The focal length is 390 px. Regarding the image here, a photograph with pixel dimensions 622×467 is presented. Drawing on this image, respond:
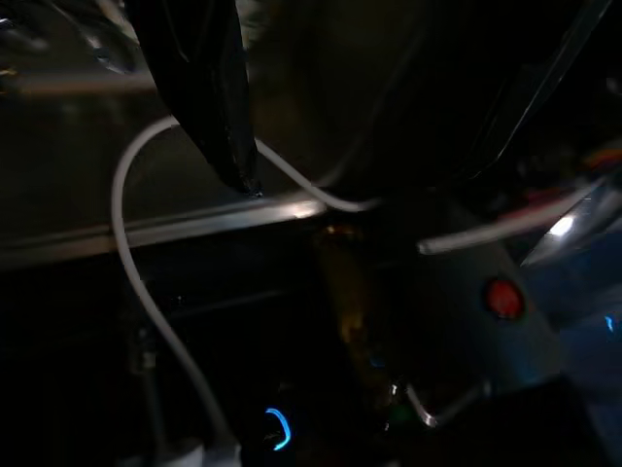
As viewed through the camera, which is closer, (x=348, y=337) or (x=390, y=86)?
(x=390, y=86)

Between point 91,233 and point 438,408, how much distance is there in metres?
0.377

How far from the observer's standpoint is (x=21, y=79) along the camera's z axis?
398 mm

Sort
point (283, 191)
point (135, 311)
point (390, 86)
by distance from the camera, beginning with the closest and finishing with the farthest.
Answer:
1. point (390, 86)
2. point (135, 311)
3. point (283, 191)

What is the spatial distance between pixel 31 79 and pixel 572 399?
0.757 metres

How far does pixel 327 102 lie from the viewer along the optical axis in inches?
16.75

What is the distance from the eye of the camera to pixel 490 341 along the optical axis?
37.0 cm

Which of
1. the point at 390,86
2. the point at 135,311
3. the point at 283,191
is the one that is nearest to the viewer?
the point at 390,86

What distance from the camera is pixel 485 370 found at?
36.6 centimetres

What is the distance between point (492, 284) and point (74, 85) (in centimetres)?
49.7

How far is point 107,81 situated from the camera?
43.4 centimetres

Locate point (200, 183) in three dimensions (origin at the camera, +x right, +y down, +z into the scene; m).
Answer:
(-0.128, -0.065, 0.448)

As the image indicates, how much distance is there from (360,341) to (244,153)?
1.425ft

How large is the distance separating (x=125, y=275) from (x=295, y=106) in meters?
0.280

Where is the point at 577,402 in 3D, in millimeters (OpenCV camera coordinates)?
(351, 214, 497)

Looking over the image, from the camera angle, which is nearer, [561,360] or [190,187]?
[561,360]

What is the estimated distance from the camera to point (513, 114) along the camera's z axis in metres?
0.077

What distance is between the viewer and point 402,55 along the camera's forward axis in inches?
11.93

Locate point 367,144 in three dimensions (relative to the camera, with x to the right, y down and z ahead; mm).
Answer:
(58, -97, 391)

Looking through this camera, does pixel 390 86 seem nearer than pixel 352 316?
Yes

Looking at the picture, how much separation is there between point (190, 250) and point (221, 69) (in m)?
0.418

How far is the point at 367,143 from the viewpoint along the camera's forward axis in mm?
390

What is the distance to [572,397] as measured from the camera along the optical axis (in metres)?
0.503
